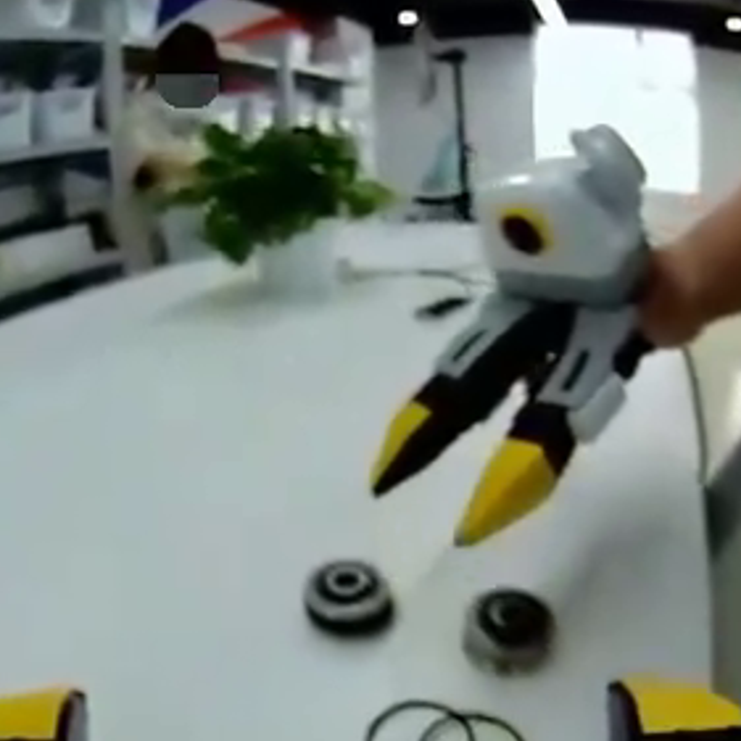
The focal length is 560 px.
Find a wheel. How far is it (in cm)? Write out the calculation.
Position in the image: (349, 597)
Edges: (304, 597), (391, 597)
Size in pixels = 391 - 304 = 87 px
Actual size ≈ 4.1 cm
Depth = focal length * actual size / size in pixels = 560 * 4.1 / 87 = 26.4 cm
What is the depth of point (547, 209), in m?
0.22
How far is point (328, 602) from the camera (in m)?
0.25
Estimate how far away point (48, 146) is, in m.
1.88
